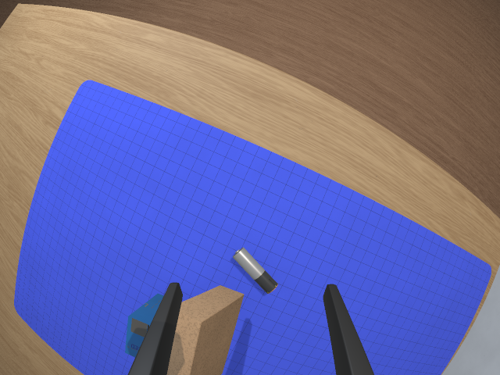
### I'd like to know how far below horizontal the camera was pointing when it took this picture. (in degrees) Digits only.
84

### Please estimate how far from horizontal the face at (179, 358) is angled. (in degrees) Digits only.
17

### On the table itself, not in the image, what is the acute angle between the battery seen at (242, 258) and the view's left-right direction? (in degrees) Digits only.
48

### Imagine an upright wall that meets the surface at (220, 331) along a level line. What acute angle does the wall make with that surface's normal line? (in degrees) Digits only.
73

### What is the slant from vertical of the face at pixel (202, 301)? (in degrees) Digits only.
0

